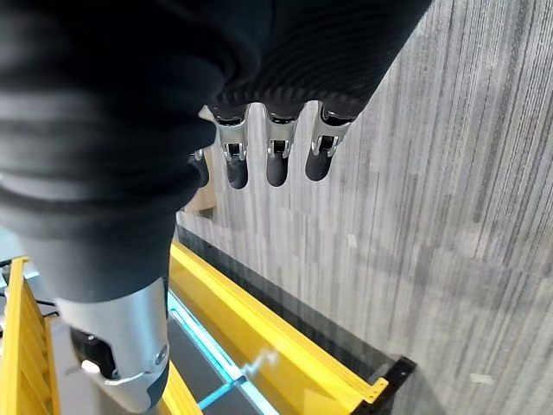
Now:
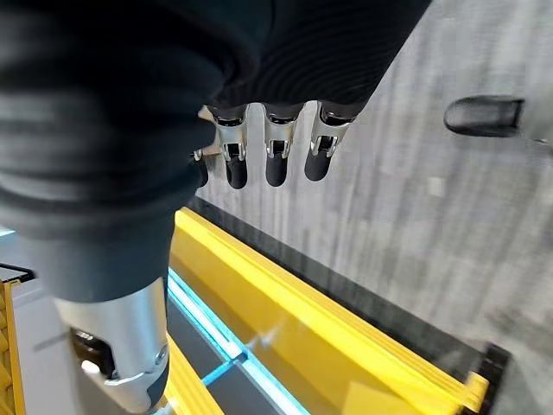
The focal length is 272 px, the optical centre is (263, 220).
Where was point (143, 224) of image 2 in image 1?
on the gripper
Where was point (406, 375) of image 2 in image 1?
[330, 379]
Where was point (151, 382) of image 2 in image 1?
on the gripper
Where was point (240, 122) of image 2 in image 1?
on the gripper
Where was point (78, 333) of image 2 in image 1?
on the gripper
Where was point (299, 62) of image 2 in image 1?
on the gripper
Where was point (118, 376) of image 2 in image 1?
on the gripper
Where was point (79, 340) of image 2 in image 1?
on the gripper
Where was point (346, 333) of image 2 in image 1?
[294, 350]
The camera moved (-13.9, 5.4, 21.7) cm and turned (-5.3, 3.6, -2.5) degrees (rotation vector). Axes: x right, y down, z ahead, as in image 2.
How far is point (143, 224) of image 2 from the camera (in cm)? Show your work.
In image 1: it moves with the camera, so can't triangulate
Depth ≈ 5.6 cm
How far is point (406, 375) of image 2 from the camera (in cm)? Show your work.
In image 1: (330, 379)
Lens distortion: small
With the camera's turn undone = (330, 379) rotated by (5.3, -3.6, 2.5) degrees = (303, 347)
Shift in x = 303 - 406 = -103 px
Pixels from centre = 303 - 263 = 40 px
Depth = (focal length × move right - pixels from centre × move ahead) / shift = (272 × (-13.9) - 40 × 21.7) / (-103) = (-3780.8 - 868) / (-103) = -4648.8 / (-103) = 45.1 cm
